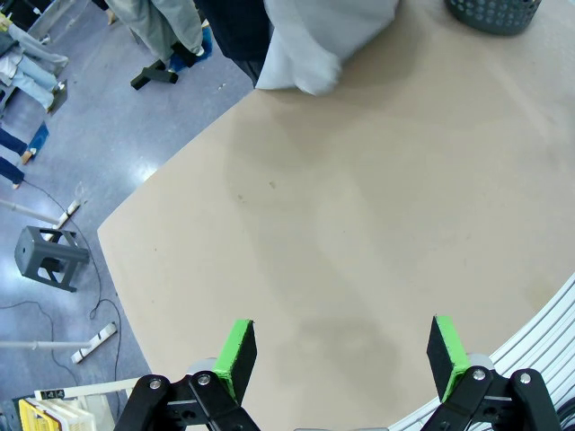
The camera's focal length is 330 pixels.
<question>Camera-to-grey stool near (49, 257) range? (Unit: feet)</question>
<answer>Depth: 5.1 ft.</answer>
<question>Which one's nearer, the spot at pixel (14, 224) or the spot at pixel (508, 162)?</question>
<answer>That's the spot at pixel (508, 162).</answer>
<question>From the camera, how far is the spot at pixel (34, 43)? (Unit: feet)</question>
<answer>7.1 ft.</answer>
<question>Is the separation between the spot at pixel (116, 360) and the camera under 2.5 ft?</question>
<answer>No</answer>
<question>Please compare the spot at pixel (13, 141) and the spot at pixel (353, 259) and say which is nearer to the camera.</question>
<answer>It's the spot at pixel (353, 259).</answer>
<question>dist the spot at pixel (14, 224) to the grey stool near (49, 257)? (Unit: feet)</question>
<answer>It's about 4.5 ft.</answer>
